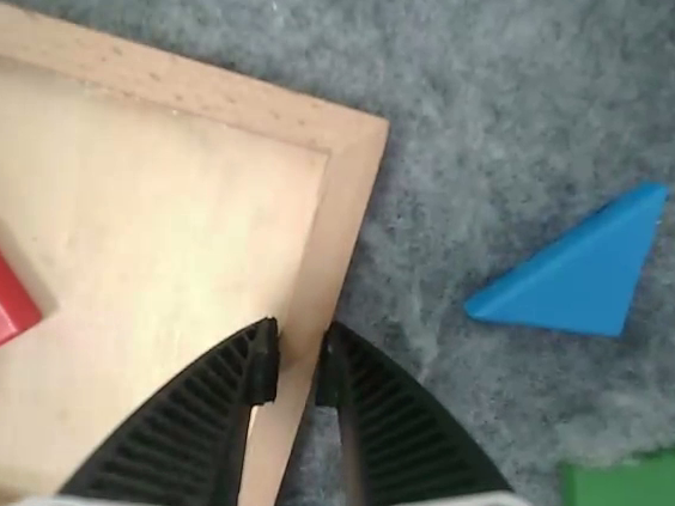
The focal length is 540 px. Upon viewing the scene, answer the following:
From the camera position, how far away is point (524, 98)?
120 mm

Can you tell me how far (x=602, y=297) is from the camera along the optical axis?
121mm

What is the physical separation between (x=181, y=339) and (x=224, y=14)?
74 millimetres

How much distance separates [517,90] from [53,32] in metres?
0.096

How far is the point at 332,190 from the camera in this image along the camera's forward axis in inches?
4.49

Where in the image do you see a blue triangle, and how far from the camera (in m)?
[582, 278], 0.120 m

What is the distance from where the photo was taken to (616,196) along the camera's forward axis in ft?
0.409

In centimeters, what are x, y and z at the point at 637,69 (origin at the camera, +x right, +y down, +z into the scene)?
(6.6, -4.0, 12.0)

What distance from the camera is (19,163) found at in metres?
0.119

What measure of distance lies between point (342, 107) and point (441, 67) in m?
0.025

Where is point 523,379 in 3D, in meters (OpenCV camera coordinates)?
(0.046, 0.031, 0.133)

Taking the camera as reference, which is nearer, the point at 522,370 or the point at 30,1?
the point at 30,1

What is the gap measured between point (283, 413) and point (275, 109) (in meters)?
0.068

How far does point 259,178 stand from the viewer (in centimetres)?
12.1

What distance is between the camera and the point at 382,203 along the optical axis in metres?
0.123

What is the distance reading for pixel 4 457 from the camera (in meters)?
0.135
